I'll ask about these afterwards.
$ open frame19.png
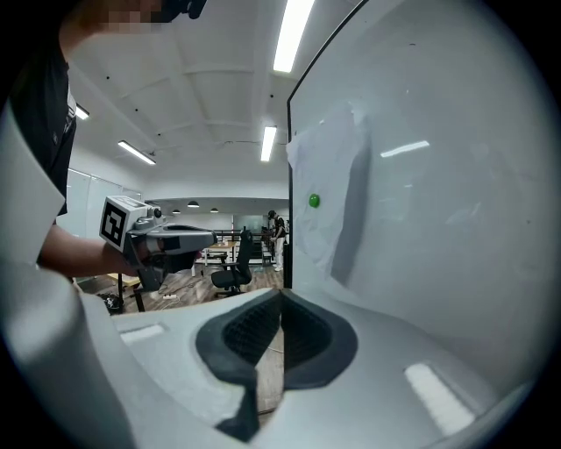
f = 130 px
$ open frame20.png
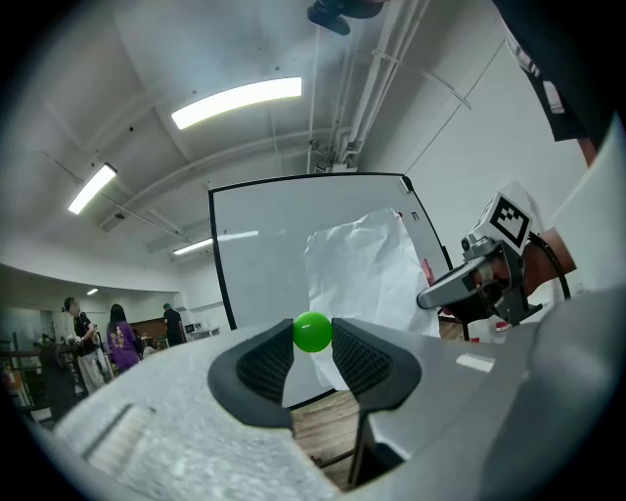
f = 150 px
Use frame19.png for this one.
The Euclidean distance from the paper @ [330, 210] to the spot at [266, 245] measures 4.92 m.
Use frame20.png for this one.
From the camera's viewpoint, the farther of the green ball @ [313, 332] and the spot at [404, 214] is the spot at [404, 214].
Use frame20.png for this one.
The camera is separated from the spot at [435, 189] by 1.44 m.
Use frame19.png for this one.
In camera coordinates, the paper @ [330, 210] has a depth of 0.26 m.
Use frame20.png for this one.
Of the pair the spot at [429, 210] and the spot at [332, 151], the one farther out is the spot at [332, 151].
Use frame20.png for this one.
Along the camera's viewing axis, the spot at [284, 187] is 0.65 m out.
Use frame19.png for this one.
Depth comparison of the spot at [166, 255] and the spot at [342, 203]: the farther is the spot at [342, 203].
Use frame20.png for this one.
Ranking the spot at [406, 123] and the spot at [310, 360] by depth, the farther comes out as the spot at [406, 123].
